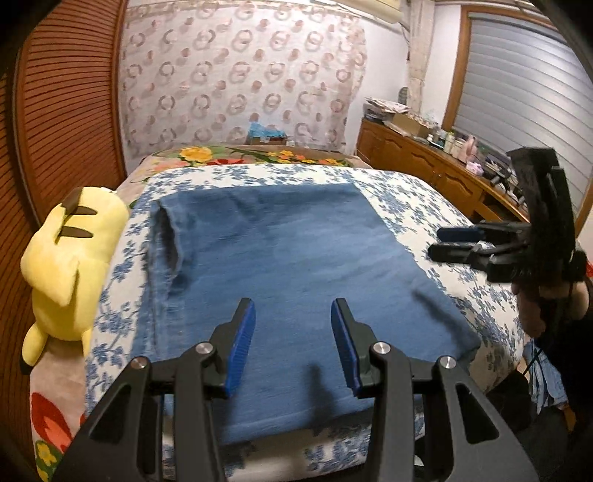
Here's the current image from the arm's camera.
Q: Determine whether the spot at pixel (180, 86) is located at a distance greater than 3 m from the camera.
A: No
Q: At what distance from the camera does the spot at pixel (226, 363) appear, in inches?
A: ~2.8 in
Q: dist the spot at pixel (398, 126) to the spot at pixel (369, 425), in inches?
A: ~82.1 in
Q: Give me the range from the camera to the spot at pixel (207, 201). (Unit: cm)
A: ~21.1 cm
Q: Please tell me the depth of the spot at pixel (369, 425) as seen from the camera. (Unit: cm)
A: ~12.7 cm
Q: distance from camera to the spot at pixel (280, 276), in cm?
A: ~19.5 cm
